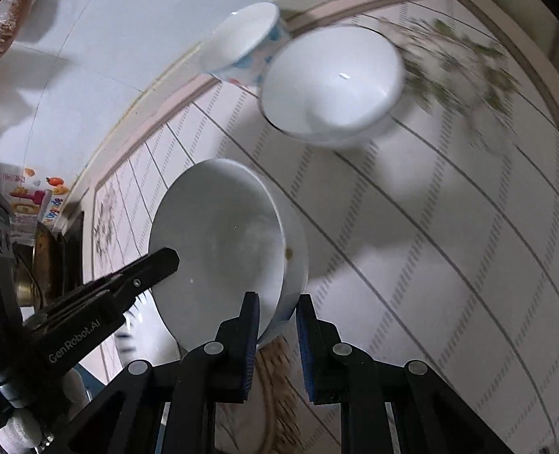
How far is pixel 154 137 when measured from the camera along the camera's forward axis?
1.160 ft

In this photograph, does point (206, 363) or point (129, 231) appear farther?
point (129, 231)

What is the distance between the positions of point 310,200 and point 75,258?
2.348 feet

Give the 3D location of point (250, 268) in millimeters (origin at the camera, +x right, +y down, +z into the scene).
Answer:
(-17, 24, 145)

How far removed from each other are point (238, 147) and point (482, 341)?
26.9 centimetres

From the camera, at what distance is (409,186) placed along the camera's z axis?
0.514 ft

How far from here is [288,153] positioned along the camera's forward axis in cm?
21.2

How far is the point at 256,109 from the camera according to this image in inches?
9.49

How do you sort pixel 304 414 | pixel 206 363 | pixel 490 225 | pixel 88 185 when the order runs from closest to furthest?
pixel 206 363 < pixel 490 225 < pixel 304 414 < pixel 88 185

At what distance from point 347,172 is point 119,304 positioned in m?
0.178

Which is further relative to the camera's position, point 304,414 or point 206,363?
point 304,414

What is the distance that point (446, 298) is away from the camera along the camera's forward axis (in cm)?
13.3

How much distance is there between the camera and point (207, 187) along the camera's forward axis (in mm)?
133

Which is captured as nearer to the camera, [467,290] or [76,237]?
[467,290]

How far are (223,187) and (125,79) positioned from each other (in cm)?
34.8

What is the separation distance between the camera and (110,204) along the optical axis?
1.384ft

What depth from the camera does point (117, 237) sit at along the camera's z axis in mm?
379

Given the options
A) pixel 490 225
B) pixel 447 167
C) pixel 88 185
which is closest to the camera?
pixel 490 225

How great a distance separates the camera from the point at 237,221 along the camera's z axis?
0.146 metres

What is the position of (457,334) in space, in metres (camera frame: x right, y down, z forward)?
(0.117, 0.069, 0.124)

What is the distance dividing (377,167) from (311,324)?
0.130 m

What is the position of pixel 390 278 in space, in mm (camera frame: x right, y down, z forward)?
(75, 34, 156)

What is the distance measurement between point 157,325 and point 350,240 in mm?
245
